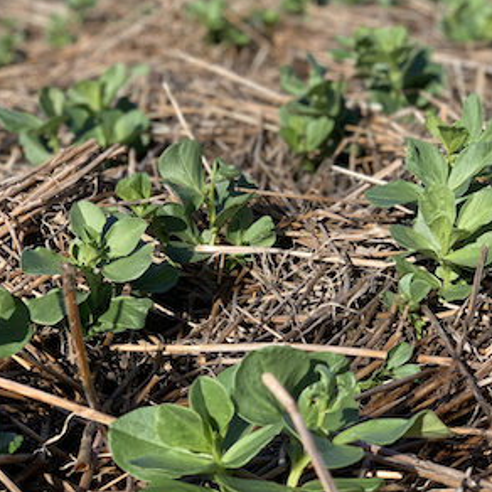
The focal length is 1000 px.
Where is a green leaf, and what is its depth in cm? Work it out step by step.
Position in the image: (395, 430)
Opposite edges: (334, 437), (447, 427)
Apparent size = √((447 − 334)² + (437 − 427)²) = 113 px
Real size ≈ 5.8 cm
Distance = focal length × real size ÷ apparent size = 1000 × 5.8 ÷ 113 = 51.3 cm
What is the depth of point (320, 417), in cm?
51.0
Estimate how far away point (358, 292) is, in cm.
64.0
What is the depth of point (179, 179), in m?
0.662
